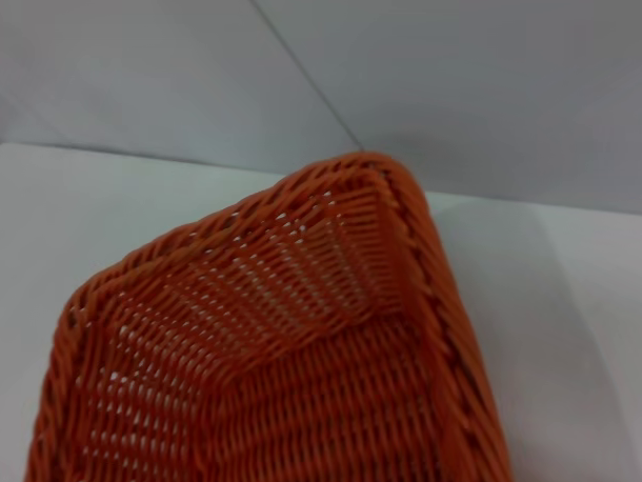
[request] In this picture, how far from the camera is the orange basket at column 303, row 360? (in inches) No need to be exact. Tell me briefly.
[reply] The range from the camera to the orange basket at column 303, row 360 is 14 inches.
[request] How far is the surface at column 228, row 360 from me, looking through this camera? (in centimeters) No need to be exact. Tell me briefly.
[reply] Looking through the camera, the surface at column 228, row 360 is about 38 centimeters away.
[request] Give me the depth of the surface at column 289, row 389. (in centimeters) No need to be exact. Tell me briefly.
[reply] The surface at column 289, row 389 sits 36 centimeters from the camera.
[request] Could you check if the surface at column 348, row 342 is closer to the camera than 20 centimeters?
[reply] No.
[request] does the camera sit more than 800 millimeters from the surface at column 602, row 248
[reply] No.
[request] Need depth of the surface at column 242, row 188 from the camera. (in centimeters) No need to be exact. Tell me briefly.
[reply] The distance between the lens and the surface at column 242, row 188 is 48 centimeters.
